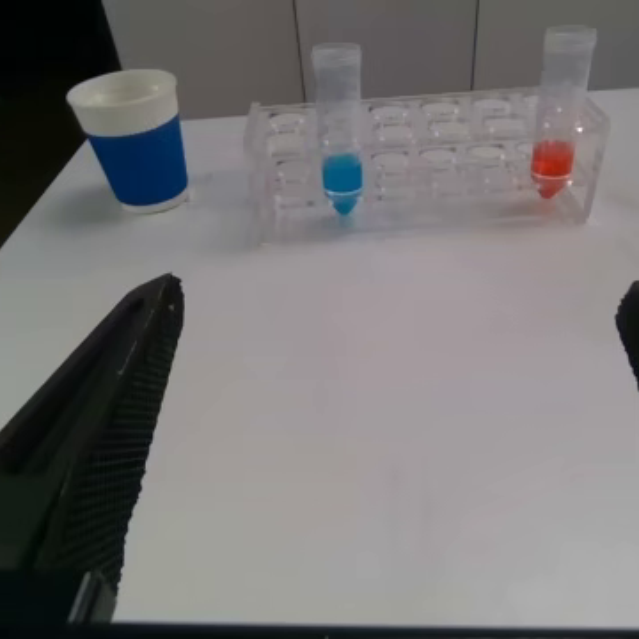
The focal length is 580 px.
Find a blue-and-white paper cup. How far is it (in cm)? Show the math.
Pixel: (141, 123)
Opposite edges: (119, 71), (136, 212)
Size in the image = √((136 − 119)² + (212 − 71)²) = 142 px
True size ≈ 10.9 cm
Distance from the camera = focal length × true size / size in the image = 580 × 10.9 / 142 = 44.5 cm
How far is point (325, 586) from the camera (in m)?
0.224
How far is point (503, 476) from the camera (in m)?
0.256
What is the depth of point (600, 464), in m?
0.258
